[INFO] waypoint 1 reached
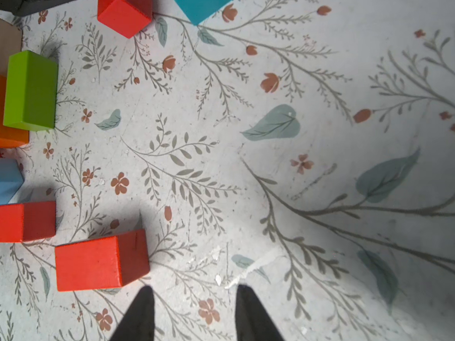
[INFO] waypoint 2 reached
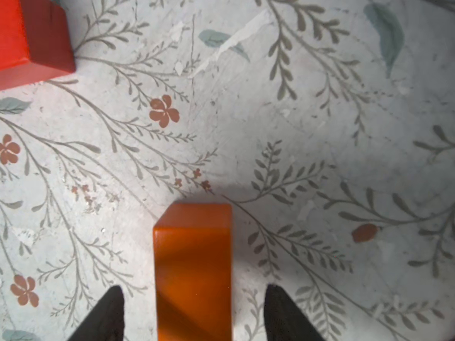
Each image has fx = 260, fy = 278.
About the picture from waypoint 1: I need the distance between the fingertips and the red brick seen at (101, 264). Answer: 9.5 cm.
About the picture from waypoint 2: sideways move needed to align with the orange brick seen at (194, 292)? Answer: Left 0.2 cm.
